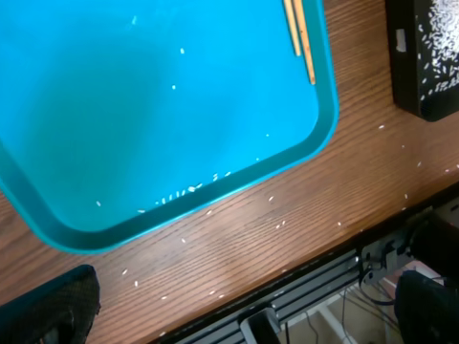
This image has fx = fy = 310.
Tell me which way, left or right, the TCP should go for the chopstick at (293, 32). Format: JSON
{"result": "right"}
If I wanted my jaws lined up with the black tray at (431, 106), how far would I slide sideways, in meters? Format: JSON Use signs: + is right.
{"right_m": 0.219}
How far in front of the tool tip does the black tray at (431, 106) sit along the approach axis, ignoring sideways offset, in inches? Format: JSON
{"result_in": 11.6}
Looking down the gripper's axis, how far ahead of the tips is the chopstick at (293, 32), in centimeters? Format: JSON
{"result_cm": 24.3}
